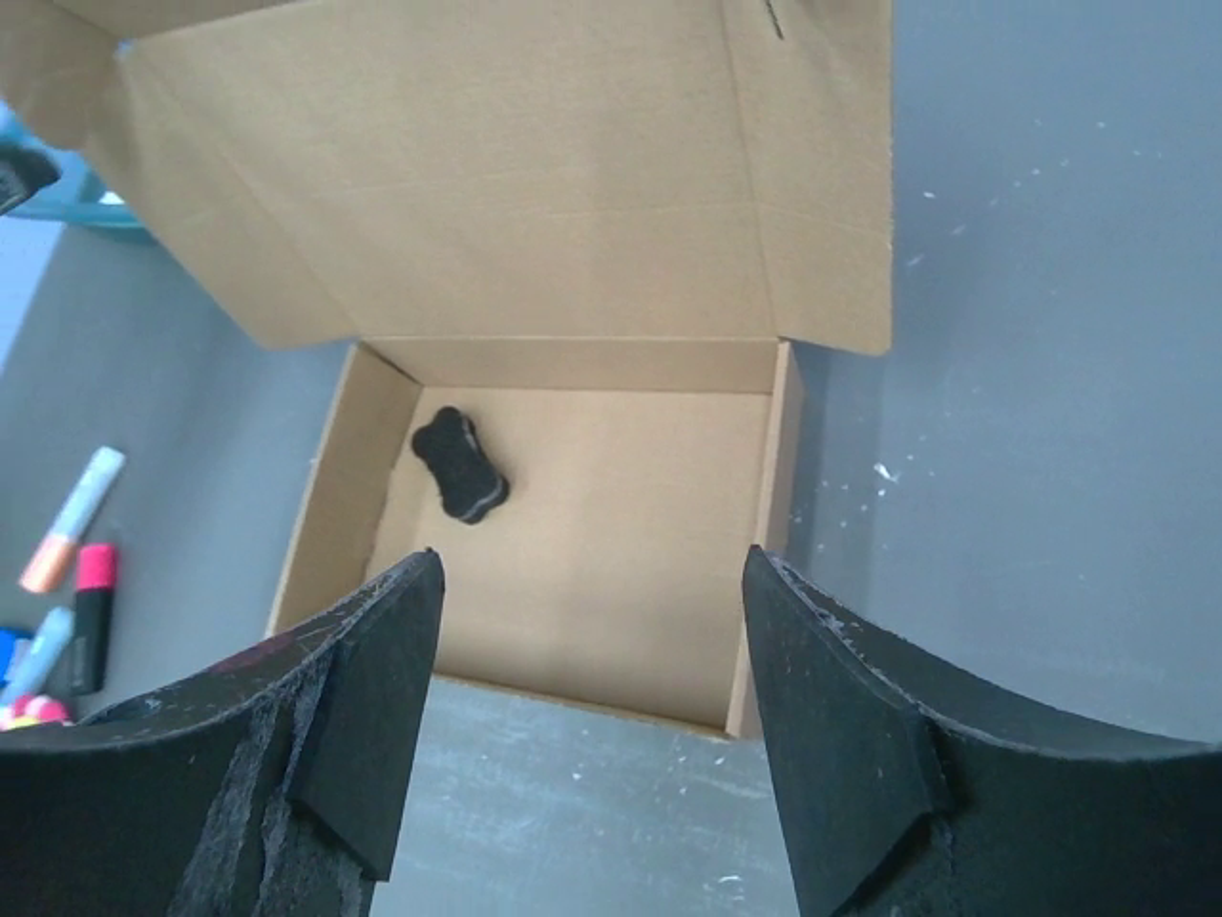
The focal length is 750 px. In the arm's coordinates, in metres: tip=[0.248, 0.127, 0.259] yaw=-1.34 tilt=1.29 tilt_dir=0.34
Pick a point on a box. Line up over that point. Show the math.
Box: at (569, 214)
Going straight down, the gripper lands at: (779, 689)
Gap right in the image ≈ -0.051 m
Gap up in the image ≈ 0.185 m
Image right, in the arm's axes = (cos(yaw), sin(yaw)) = (cos(-1.34), sin(-1.34)) = (0.229, -0.973)
Image up, in the arm's axes = (-sin(yaw), cos(yaw)) = (0.973, 0.229)
Move = gap right × image right + gap up × image up = -0.051 × (0.229, -0.973) + 0.185 × (0.973, 0.229) = (0.168, 0.092) m
New position = tip + move = (0.248, 0.127) + (0.168, 0.092) = (0.416, 0.219) m
Distance to move = √(0.168² + 0.092²) = 0.192 m
Lined up already (within 0.02 m)? 0.192 ≥ 0.02, so no
